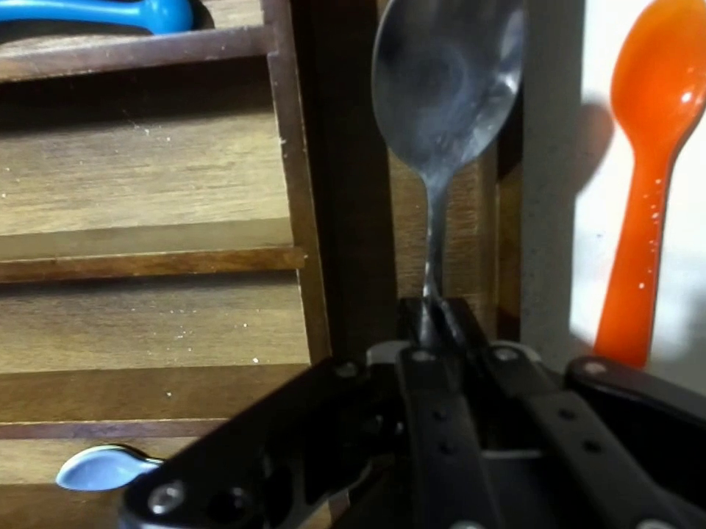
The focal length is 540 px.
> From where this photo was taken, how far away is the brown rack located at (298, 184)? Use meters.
Approximately 0.181 meters.
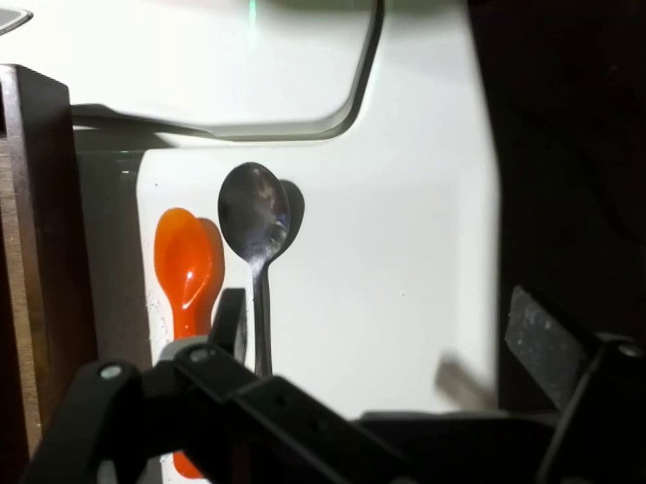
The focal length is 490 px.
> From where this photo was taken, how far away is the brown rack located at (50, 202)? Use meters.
Approximately 0.237 meters.
